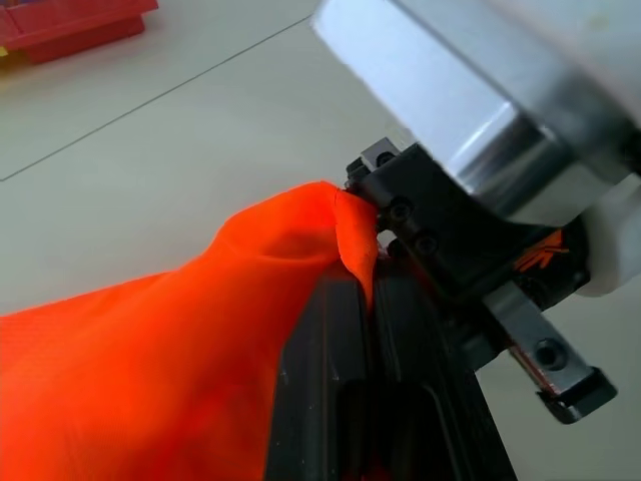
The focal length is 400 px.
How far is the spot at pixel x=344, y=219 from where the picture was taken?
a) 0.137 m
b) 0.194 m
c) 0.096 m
c
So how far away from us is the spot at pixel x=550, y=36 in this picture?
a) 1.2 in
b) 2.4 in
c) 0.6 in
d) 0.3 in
b
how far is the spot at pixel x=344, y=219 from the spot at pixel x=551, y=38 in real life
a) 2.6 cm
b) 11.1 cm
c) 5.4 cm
c
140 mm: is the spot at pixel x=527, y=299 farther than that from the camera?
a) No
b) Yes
a
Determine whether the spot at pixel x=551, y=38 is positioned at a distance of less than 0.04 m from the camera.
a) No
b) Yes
a
